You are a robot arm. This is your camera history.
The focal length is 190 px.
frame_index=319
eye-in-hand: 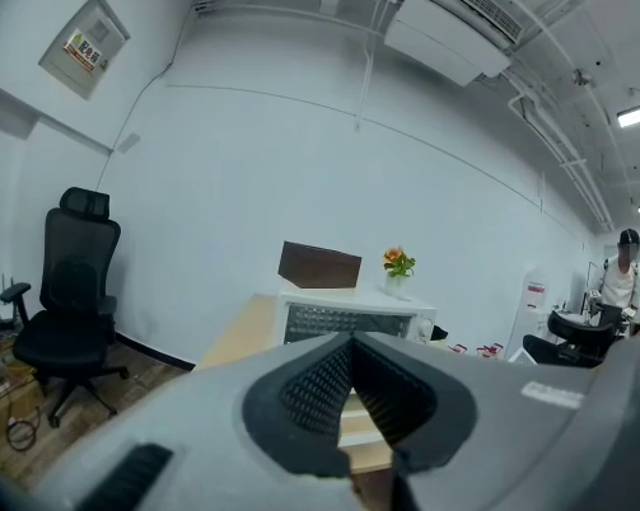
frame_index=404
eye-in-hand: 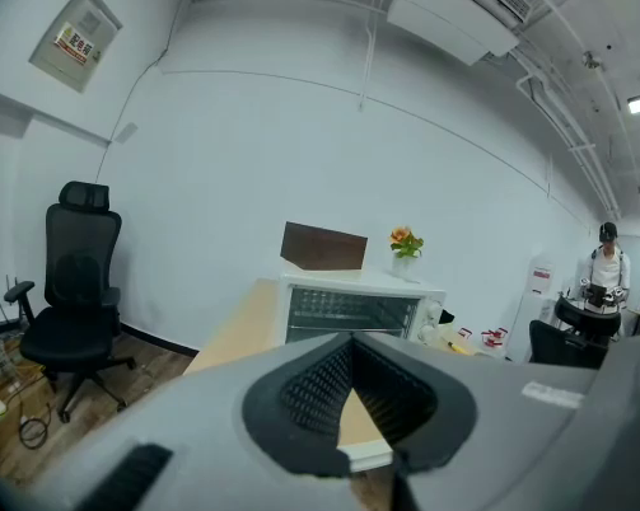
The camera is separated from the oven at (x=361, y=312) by 0.7 meters.
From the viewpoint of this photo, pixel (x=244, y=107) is 1.1 meters away.
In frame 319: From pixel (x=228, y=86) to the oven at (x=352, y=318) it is 1.8 meters.
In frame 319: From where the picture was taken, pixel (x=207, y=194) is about 1.2 meters away.
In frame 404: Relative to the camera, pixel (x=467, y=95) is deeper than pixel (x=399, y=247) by 0.6 meters.
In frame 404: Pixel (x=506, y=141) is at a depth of 1.2 meters.
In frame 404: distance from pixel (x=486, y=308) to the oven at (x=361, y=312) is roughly 1.7 meters
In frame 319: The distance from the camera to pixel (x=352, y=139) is 1.2 meters.
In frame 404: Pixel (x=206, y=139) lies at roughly 1.1 meters from the camera.
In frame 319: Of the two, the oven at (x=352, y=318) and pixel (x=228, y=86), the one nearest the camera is the oven at (x=352, y=318).
